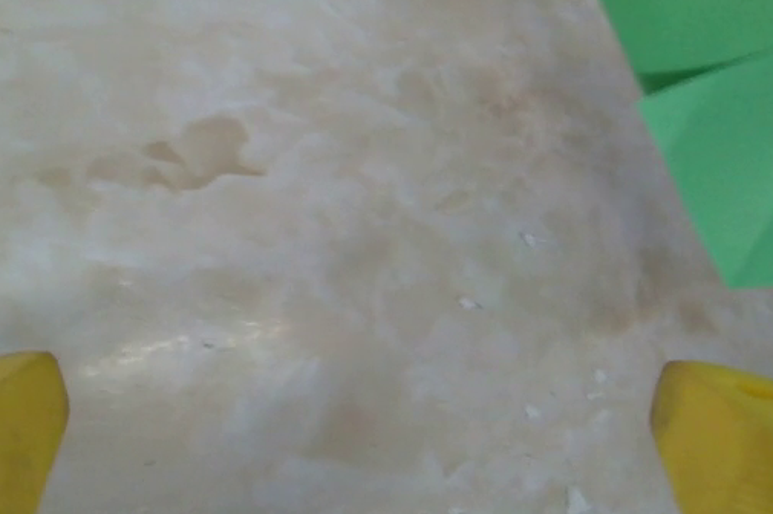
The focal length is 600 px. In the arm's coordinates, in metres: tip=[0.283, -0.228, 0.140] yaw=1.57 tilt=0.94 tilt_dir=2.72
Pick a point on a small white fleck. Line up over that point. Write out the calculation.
Small white fleck: pixel (576, 507)
Spot straight below the gripper: (169, 396)
Error right in the picture ≈ 0.176 m
Error up in the picture ≈ -0.043 m
Picture right, in the arm's axes = (cos(yaw), sin(yaw)) = (cos(1.57), sin(1.57)) = (0.001, 1.000)
Picture up, in the arm's axes = (-sin(yaw), cos(yaw)) = (-1.000, 0.001)
Move = error right × picture right + error up × picture up = 0.176 × (0.001, 1.000) + (-0.043) × (-1.000, 0.001) = (0.043, 0.176) m
Target = tip + move = (0.283, -0.228) + (0.043, 0.176) = (0.326, -0.052) m
Distance to move = √(0.043² + 0.176²) = 0.181 m
Lined up before moving (within 0.02 m)? 0.181 ≥ 0.02, so no
